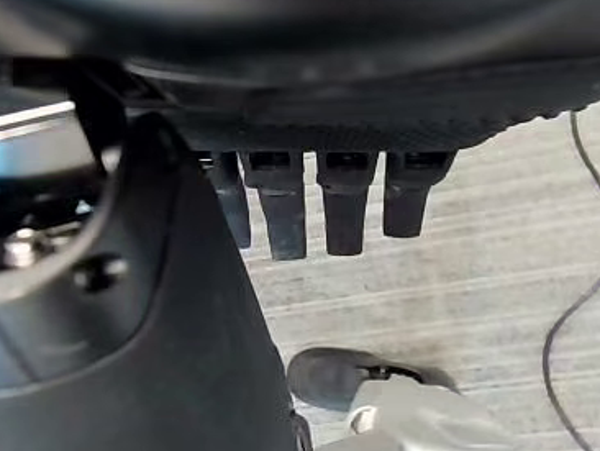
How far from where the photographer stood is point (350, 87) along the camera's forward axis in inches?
2.37

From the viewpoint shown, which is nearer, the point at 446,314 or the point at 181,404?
the point at 181,404

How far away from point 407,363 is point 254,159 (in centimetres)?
48.0

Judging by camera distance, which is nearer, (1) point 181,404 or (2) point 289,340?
(1) point 181,404

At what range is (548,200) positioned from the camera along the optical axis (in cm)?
54.0

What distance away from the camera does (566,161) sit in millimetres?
542

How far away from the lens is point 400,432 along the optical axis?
317 mm

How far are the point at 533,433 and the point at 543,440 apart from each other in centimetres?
1.1

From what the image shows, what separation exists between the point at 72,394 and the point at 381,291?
527 millimetres

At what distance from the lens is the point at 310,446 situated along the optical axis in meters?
0.132

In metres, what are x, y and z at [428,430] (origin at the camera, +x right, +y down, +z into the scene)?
(0.083, 0.131, 0.319)

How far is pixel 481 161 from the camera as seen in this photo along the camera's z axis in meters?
0.562

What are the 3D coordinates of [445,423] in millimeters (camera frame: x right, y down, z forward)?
(96, 131, 330)

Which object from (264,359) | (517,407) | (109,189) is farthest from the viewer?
(517,407)

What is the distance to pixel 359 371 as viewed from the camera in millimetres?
511

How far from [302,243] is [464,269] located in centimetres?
41.7

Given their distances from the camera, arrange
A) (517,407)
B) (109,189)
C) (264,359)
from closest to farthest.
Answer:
(109,189)
(264,359)
(517,407)

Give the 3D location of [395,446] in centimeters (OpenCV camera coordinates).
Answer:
(5.5, 12.7, 28.7)

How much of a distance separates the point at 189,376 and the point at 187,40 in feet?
0.129

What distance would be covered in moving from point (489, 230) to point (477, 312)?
92 mm

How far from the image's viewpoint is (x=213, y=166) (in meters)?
0.117

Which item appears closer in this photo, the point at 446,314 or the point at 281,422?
the point at 281,422

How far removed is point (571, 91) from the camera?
0.215ft
